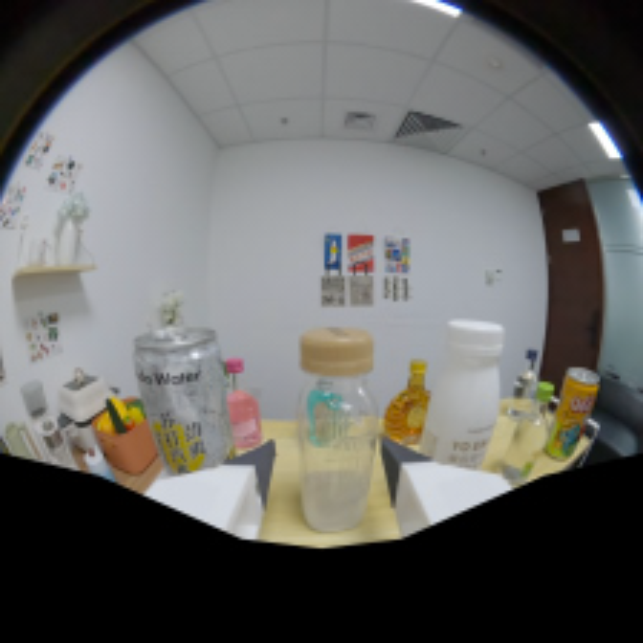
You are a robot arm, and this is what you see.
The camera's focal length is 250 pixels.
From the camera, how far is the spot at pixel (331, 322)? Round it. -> 6 feet.
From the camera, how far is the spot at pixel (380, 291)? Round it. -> 6 feet.
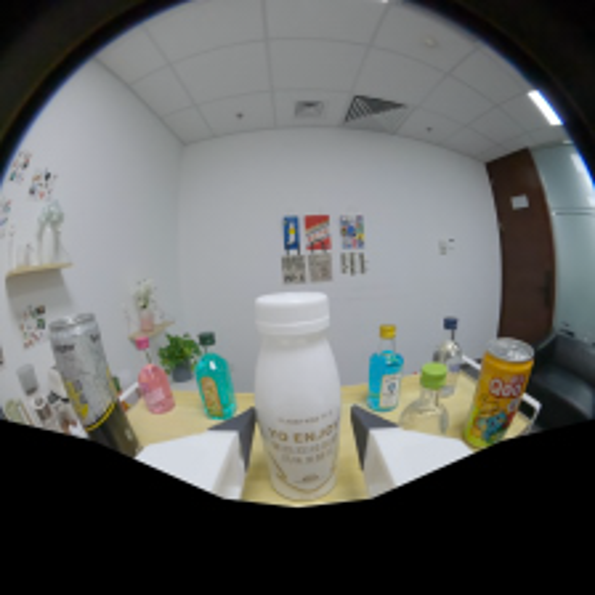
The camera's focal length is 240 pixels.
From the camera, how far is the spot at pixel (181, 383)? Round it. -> 4 feet.
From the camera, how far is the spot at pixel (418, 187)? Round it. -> 6 feet.
